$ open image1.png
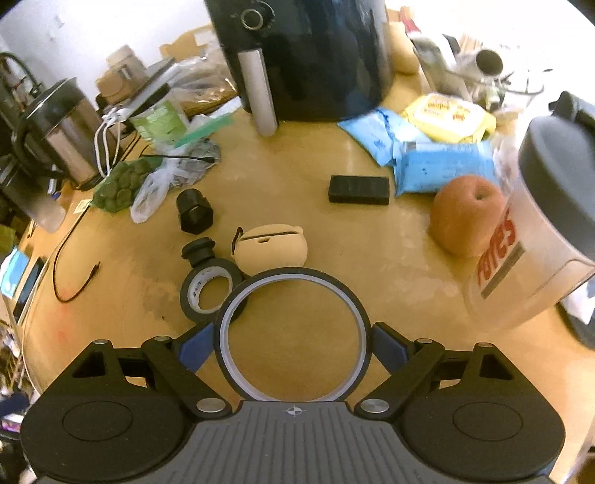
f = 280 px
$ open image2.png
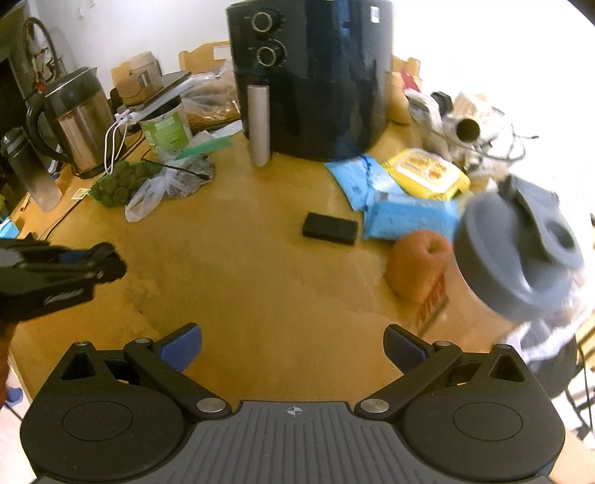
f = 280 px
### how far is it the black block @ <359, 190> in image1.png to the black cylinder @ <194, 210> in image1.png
19.0 cm.

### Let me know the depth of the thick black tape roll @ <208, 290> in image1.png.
29.2 cm.

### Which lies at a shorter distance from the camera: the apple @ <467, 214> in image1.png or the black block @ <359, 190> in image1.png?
The apple.

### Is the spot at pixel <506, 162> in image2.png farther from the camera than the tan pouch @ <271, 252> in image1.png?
Yes.

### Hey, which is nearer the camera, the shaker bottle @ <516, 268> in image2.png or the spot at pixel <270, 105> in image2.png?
The shaker bottle @ <516, 268> in image2.png.

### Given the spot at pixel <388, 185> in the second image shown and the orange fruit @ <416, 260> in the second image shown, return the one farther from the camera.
The spot at pixel <388, 185> in the second image shown.

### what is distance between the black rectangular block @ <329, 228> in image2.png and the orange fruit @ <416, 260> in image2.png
12.4 cm.

